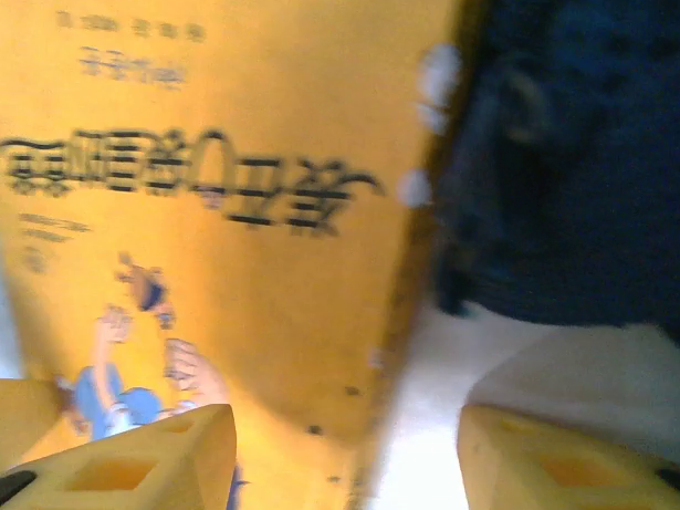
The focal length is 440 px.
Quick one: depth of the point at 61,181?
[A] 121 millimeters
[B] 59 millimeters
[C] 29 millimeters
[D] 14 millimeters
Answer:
[A] 121 millimeters
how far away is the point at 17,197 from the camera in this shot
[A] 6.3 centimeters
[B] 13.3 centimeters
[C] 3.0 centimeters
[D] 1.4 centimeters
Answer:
[B] 13.3 centimeters
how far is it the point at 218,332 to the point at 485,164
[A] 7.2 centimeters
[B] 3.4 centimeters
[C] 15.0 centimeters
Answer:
[A] 7.2 centimeters
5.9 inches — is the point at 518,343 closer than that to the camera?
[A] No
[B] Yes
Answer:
[B] Yes
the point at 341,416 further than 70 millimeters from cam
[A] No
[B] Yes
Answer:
[B] Yes
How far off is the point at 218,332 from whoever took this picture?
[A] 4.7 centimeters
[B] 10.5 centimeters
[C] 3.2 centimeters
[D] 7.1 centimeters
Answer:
[B] 10.5 centimeters
